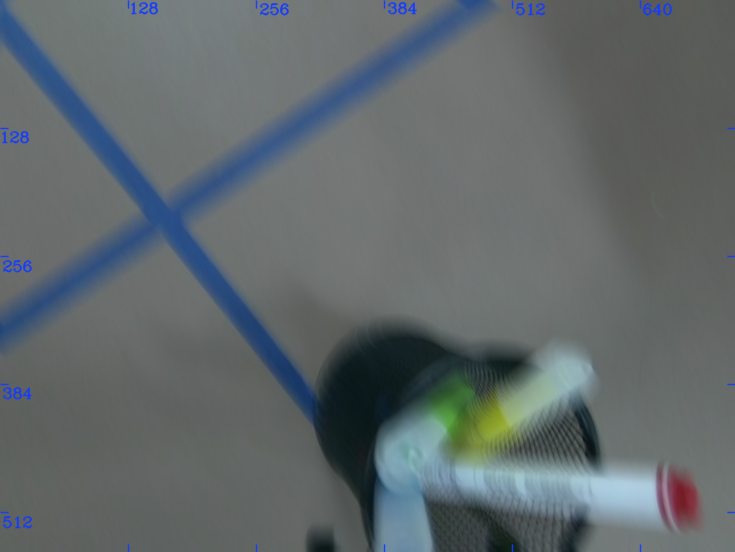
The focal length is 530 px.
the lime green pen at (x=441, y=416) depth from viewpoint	0.18 m
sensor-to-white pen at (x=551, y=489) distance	0.19 m
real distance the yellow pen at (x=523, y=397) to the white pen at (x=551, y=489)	0.04 m
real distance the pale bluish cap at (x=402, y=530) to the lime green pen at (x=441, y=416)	0.04 m
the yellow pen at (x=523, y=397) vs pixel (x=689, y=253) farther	pixel (x=689, y=253)
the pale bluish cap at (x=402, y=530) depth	0.15 m
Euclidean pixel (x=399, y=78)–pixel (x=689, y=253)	0.21 m
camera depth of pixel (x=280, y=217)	0.25 m
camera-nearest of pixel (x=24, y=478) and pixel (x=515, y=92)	pixel (x=24, y=478)
